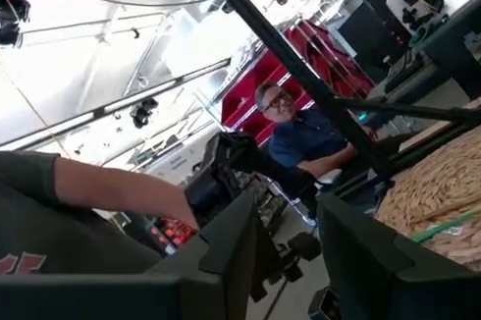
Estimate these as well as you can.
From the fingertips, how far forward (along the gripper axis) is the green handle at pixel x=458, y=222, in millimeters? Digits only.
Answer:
275
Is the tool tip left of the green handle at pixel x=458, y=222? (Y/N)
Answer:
Y
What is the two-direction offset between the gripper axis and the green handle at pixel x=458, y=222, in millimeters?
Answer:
262 to the right; 184 down
